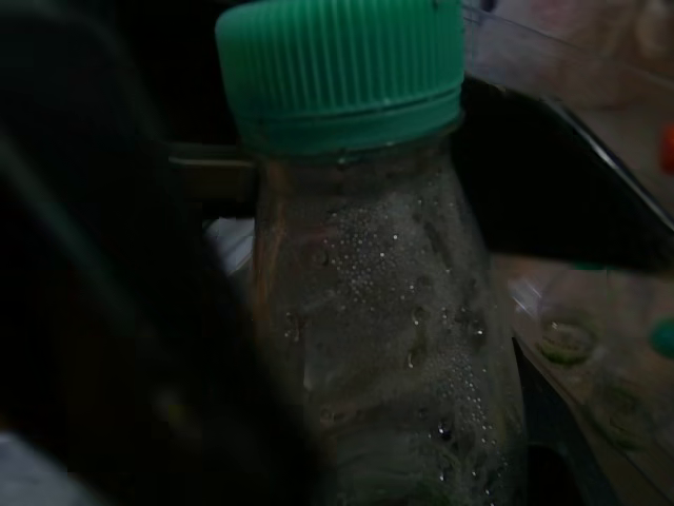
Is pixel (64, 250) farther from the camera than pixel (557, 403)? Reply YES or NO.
YES
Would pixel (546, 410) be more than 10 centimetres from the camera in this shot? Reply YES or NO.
NO
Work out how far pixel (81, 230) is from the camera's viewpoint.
8.3 centimetres, roughly.
